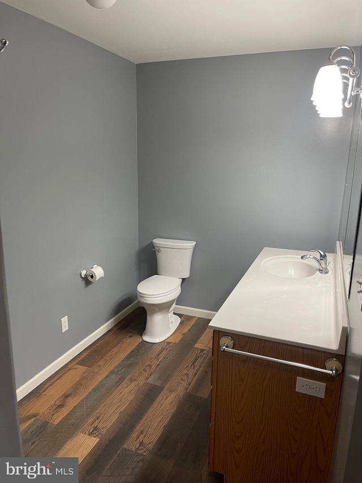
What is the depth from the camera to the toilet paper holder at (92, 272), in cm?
284.6
